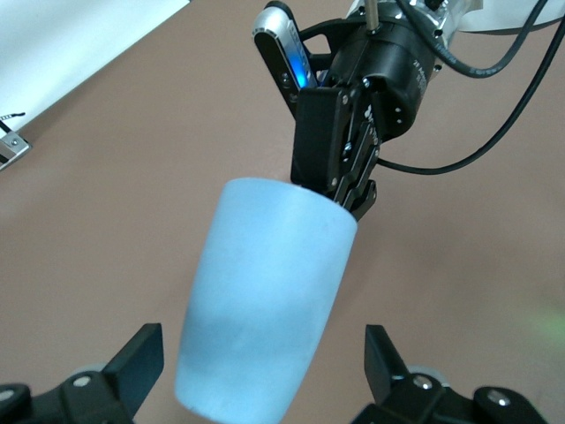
> how far away is the cup @ x=266, y=301 from the camera in this shot
Answer in inches. Round it. Return JSON.
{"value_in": 7}
> how far away is the point at x=292, y=375 from the camera in this shot
Answer in inches. Round it. Return JSON.
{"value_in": 8}
> how far away is the point at x=237, y=52 from the camera in this shot
Answer in inches. Round it. Return JSON.
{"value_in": 26}
> how far away is the point at x=194, y=124 from the camera in this shot
Answer in inches. Round it. Return JSON.
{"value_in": 24}
